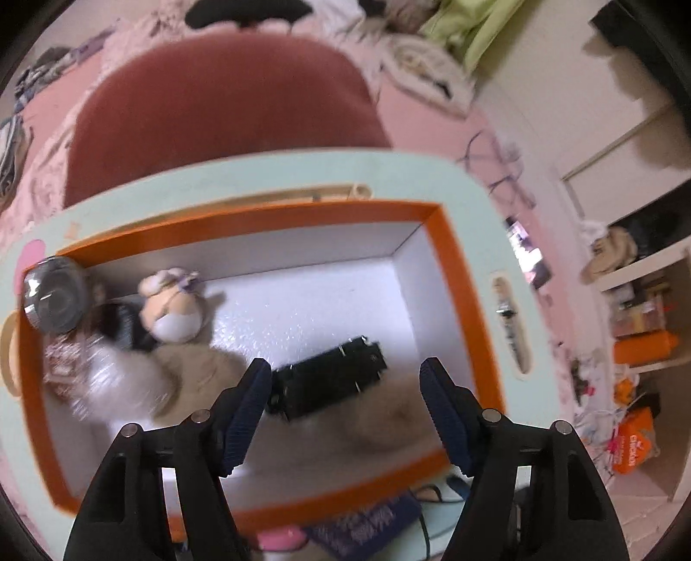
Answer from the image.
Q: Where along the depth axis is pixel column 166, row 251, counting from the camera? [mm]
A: 106 millimetres.
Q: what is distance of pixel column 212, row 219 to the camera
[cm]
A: 10.1 centimetres.
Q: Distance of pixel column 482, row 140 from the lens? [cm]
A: 58.4 centimetres.
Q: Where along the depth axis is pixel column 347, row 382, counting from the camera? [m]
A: 0.141 metres.
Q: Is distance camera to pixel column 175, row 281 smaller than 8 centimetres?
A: No.
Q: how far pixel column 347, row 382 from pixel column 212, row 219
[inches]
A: 4.2 inches.
